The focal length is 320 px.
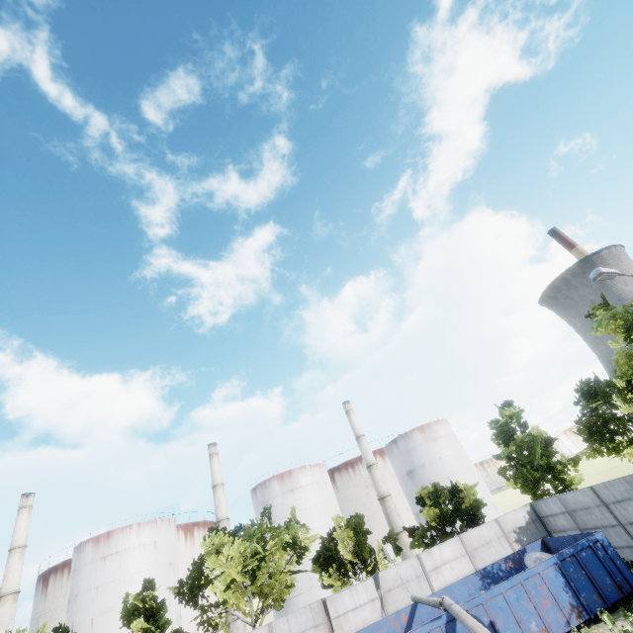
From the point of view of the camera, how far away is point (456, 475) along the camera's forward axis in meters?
50.4

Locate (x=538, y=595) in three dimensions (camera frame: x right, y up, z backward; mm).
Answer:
(9066, -11408, -12922)

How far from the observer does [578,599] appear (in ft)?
42.5

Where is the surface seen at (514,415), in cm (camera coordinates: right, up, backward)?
(1558, -781, -2486)

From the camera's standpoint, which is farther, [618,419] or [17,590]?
[17,590]

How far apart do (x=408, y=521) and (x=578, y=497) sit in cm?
7202

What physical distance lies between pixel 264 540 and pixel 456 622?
13.5 m

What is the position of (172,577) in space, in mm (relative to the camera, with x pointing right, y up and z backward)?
(-19878, -36000, -43719)

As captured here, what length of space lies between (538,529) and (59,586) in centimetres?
9436

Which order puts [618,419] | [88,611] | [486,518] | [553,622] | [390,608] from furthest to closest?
[486,518] → [88,611] → [618,419] → [390,608] → [553,622]

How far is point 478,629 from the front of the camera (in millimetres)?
10828

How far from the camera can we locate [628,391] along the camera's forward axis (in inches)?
728

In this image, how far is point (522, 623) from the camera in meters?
12.4

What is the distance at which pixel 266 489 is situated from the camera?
158 feet

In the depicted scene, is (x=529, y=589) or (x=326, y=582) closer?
(x=529, y=589)

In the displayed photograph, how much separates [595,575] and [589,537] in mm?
1394

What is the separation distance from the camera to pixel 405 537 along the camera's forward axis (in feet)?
148

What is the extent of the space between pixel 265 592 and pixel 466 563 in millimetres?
12750

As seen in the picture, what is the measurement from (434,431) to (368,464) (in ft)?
42.9

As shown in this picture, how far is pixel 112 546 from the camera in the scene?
4153 centimetres

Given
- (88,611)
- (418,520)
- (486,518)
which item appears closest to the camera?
(88,611)

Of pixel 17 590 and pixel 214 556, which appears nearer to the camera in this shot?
pixel 214 556

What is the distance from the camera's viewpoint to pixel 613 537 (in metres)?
16.7
